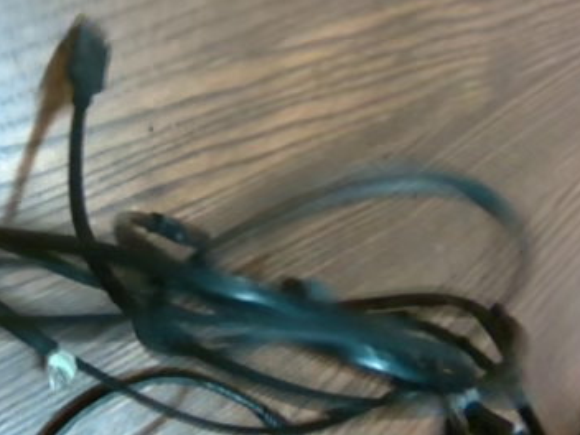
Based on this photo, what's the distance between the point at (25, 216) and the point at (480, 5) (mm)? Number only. 301
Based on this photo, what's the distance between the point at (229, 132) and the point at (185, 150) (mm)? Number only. 24
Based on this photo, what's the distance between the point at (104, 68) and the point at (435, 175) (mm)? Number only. 208
